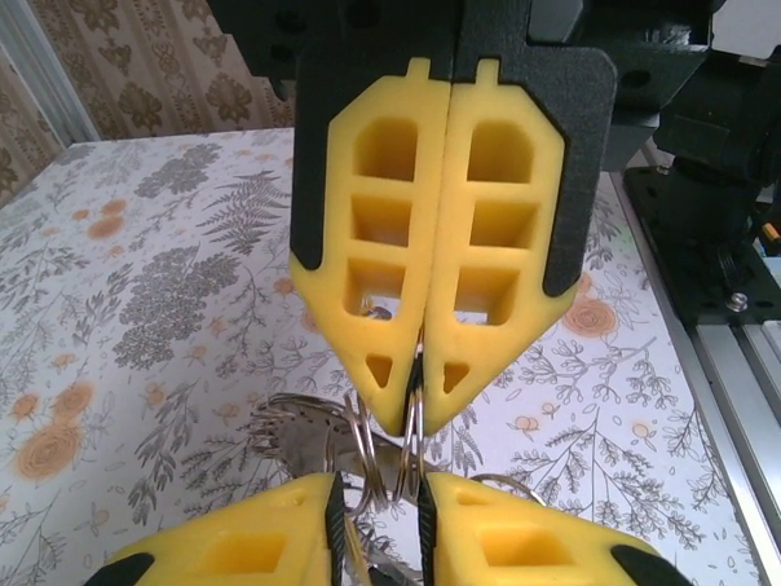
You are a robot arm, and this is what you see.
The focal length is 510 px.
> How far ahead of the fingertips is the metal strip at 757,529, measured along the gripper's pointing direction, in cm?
approx. 11.6 centimetres
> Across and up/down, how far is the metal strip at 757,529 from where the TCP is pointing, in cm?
19.8 centimetres to the right and 14.4 centimetres down
